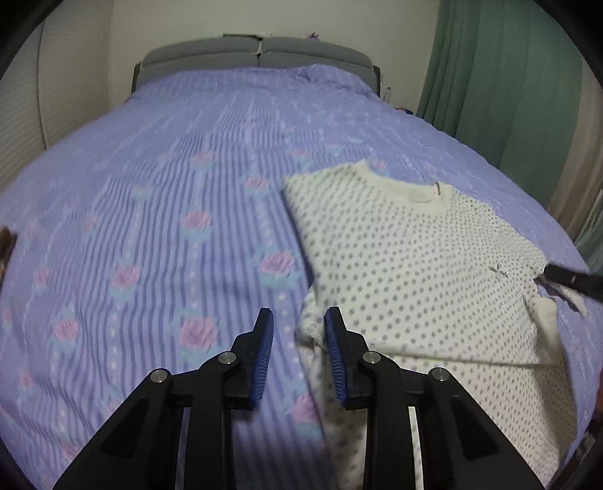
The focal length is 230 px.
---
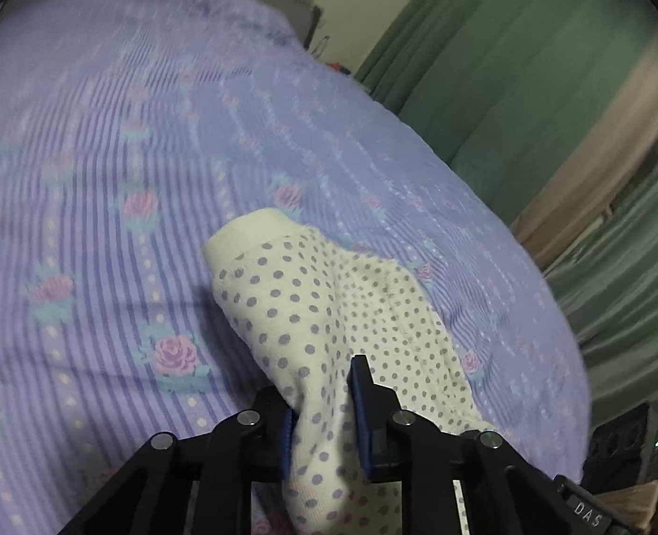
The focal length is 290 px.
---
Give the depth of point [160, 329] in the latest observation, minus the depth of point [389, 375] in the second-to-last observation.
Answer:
3.7 centimetres.
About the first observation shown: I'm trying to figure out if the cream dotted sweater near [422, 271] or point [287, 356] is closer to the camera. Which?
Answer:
Point [287, 356].
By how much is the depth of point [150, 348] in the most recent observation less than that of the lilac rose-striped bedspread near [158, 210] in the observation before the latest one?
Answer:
6.0 centimetres.
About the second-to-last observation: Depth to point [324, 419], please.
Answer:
8.8 centimetres.
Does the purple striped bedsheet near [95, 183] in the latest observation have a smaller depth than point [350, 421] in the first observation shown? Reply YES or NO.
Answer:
NO.
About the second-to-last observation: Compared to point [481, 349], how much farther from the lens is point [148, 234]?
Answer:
3.7 centimetres.
